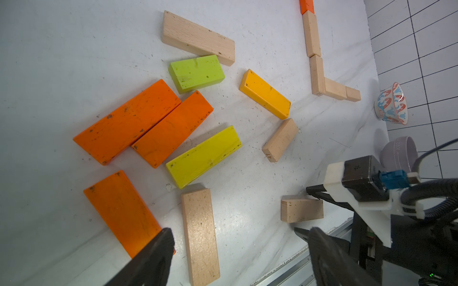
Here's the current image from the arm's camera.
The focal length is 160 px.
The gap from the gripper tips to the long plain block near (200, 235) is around 9.2 cm.
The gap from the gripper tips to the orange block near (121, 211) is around 10.6 cm.
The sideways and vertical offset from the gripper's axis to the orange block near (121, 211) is 9.8 cm left and 2.1 cm down.
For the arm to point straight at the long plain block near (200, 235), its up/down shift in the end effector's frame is 6.9 cm down.
